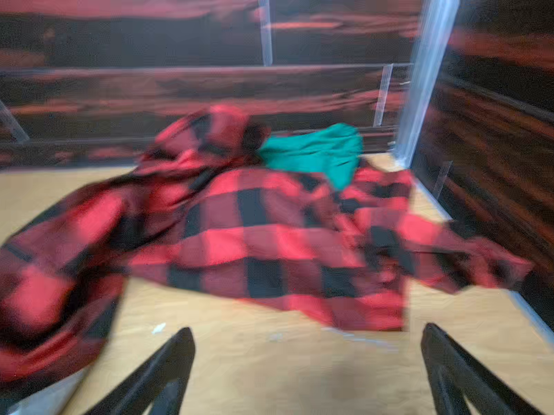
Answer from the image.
[INFO] forward gripper travel left to the green cloth located at 325,151: 34 cm
[INFO] the green cloth located at 325,151 side relative to gripper (left/right): Right
